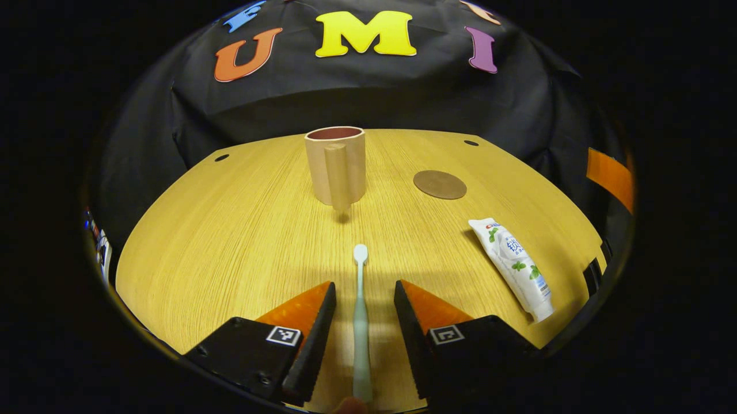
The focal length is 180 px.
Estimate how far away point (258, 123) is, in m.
0.49
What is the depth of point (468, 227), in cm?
20.3
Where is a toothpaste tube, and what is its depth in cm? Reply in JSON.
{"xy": [513, 262], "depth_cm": 13.2}
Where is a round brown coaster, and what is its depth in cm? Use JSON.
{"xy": [439, 184], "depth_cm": 27.2}
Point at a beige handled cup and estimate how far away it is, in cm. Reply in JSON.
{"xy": [344, 184], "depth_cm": 17.7}
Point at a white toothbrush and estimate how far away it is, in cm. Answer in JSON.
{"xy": [359, 322], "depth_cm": 11.8}
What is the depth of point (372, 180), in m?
0.28
